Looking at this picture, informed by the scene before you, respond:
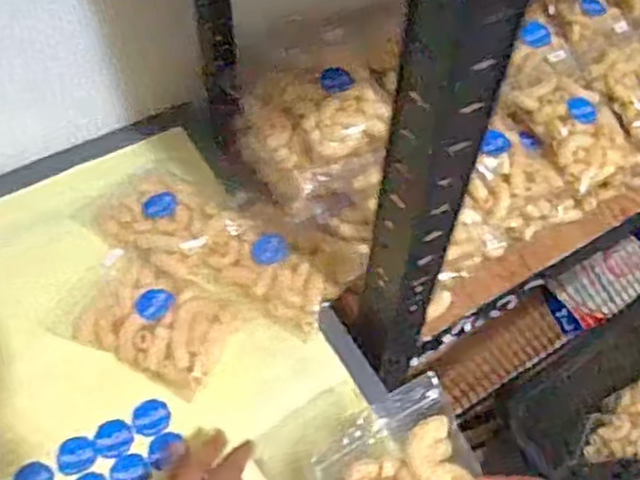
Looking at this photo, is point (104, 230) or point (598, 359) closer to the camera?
point (104, 230)

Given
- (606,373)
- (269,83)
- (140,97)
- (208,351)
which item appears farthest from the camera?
(606,373)

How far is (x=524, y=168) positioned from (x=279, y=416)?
0.936 feet

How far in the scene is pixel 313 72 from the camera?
62.7cm

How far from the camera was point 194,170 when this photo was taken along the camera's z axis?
0.664 metres

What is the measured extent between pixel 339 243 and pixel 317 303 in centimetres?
5.9

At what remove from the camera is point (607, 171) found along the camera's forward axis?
634mm

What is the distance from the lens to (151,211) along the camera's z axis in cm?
61.7

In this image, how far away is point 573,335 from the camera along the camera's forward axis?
98.7 cm

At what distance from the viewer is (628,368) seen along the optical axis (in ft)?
3.161

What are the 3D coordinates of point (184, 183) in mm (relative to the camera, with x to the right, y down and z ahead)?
(-116, -48, 647)

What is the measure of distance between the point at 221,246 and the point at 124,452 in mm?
175

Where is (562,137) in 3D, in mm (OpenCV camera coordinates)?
(211, -89, 641)

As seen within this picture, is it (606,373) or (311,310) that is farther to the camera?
(606,373)

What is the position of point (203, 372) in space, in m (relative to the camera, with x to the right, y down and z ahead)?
(-0.087, 0.099, 0.563)

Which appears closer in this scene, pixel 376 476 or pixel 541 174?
pixel 376 476

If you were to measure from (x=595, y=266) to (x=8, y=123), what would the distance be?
2.539 feet

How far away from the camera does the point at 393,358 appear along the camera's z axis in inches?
24.43

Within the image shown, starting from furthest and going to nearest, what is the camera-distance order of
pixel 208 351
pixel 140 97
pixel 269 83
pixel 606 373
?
pixel 606 373, pixel 140 97, pixel 269 83, pixel 208 351

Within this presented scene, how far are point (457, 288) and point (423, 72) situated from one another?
30.6 centimetres

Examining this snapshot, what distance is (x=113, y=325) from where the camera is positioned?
1.892ft

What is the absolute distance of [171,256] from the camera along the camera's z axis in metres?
0.585

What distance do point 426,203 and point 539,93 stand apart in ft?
0.984
